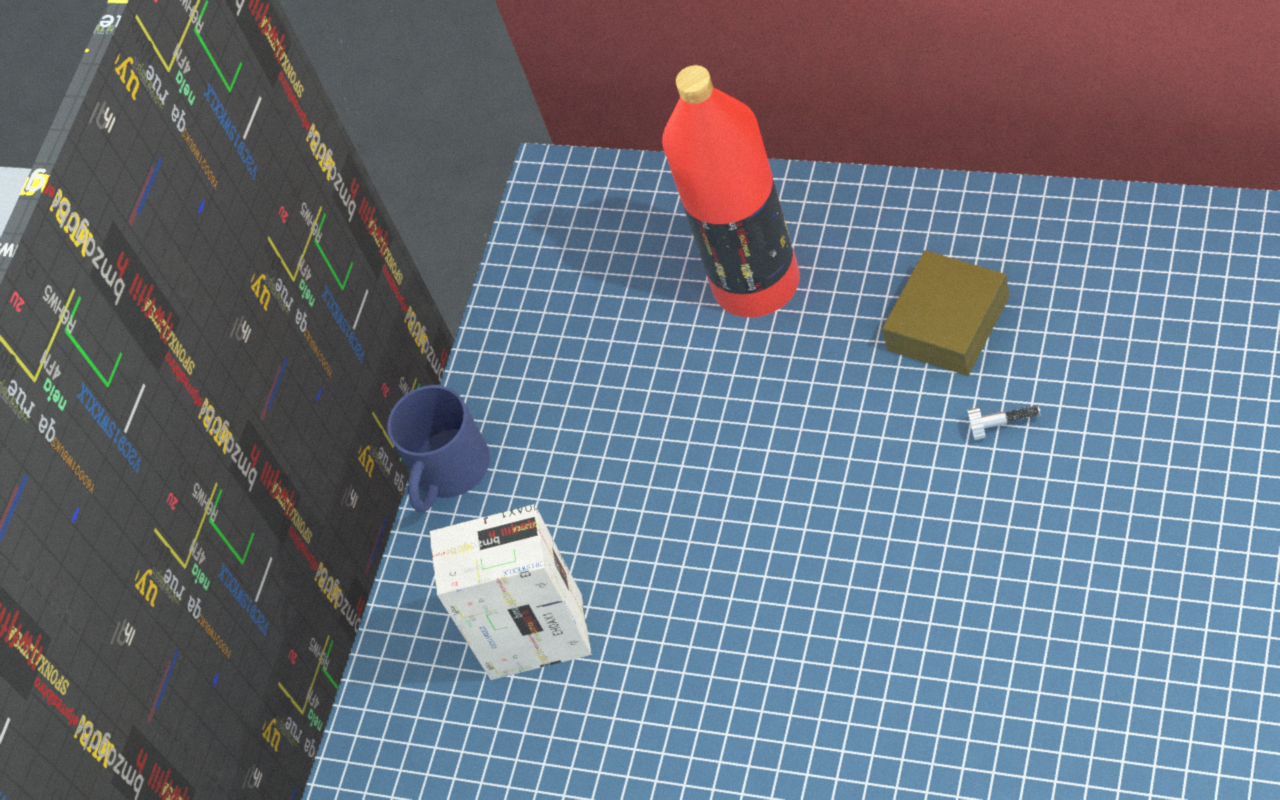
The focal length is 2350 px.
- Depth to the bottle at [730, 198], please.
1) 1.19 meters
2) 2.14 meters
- 2
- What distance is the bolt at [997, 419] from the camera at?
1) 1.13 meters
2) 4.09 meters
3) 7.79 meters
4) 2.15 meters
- 4
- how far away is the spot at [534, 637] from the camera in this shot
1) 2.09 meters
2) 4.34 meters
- 1
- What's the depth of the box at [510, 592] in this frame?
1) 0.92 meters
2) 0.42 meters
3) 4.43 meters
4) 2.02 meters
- 4
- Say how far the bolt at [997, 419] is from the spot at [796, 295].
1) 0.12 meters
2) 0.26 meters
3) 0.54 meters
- 2
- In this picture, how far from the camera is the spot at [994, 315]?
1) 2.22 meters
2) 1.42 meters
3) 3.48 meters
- 1
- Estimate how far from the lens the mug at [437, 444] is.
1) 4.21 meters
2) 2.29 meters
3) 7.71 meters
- 2
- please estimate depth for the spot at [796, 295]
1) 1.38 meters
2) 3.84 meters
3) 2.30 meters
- 3
